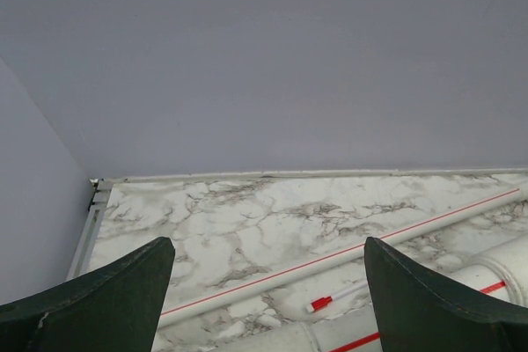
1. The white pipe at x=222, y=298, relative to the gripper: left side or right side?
left
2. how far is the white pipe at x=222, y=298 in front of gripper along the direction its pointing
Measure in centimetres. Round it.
14
